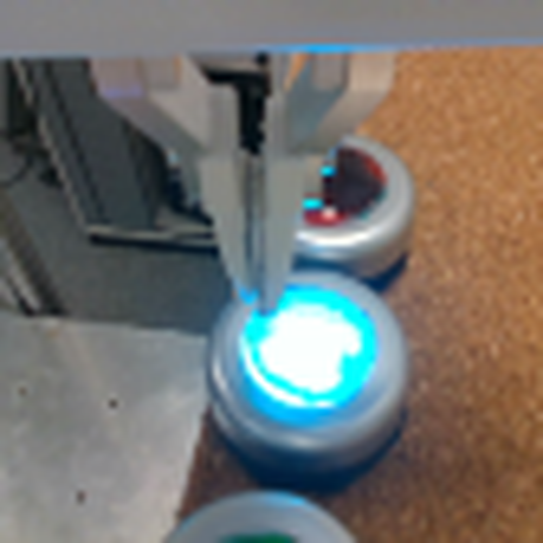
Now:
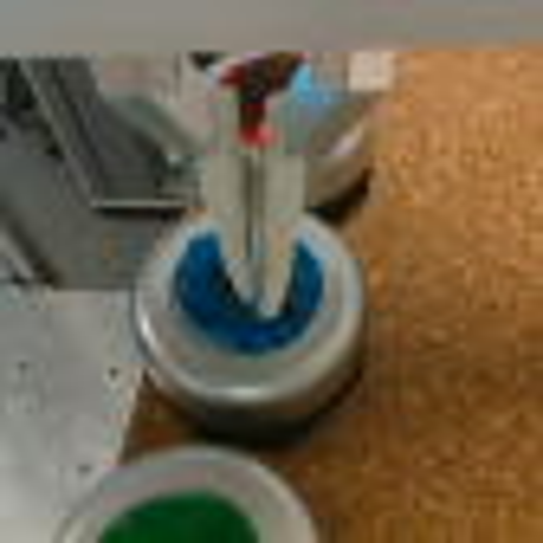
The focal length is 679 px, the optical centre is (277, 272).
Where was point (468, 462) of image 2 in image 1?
[494, 517]
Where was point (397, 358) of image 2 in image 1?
[431, 420]
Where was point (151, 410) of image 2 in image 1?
[213, 454]
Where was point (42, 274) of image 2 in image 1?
[48, 306]
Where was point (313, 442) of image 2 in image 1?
[357, 491]
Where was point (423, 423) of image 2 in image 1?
[454, 480]
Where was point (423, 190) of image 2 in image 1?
[453, 268]
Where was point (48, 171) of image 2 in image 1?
[41, 195]
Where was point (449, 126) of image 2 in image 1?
[476, 212]
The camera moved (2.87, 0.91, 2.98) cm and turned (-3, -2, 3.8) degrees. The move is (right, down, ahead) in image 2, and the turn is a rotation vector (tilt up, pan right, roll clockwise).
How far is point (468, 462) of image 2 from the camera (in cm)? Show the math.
In image 1: (494, 517)
Lens distortion: small
Without the rotation = (494, 517) rotated by (3, 2, -3.8) degrees = (531, 465)
Parallax in x = 531 - 468 = 63 px
Pixels from centre = 531 - 277 = 254 px
Depth = (focal length * move right - pixels from centre * move ahead) / parallax = (679 * 2.87 - 254 * 2.98) / 63 = (1948.73 - 756.92) / 63 = 1191.81 / 63 = 18.9 cm
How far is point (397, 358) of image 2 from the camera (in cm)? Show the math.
In image 1: (431, 420)
Lens distortion: small
Without the rotation = (431, 420) rotated by (3, 2, -3.8) degrees = (463, 373)
Parallax in x = 463 - 397 = 66 px
Pixels from centre = 463 - 277 = 186 px
Depth = (focal length * move right - pixels from centre * move ahead) / parallax = (679 * 2.87 - 186 * 2.98) / 66 = (1948.73 - 554.28) / 66 = 1394.45 / 66 = 21.1 cm
